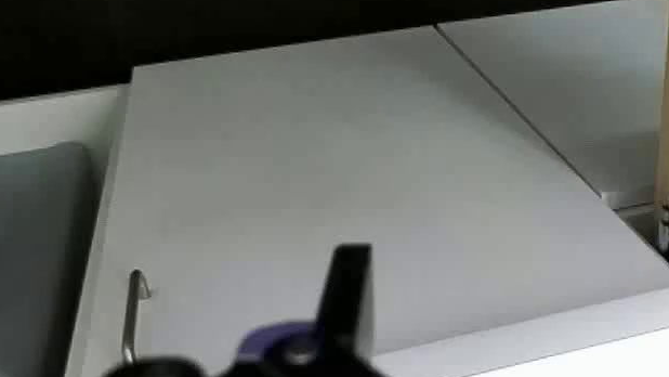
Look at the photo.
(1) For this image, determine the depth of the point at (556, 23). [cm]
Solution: 113.2
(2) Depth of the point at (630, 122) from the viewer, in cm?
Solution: 80.1
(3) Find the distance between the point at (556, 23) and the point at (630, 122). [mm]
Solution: 374
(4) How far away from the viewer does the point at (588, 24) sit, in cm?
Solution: 111.7
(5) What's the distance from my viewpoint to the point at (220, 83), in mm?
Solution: 1060
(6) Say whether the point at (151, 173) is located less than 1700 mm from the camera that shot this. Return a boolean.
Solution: True
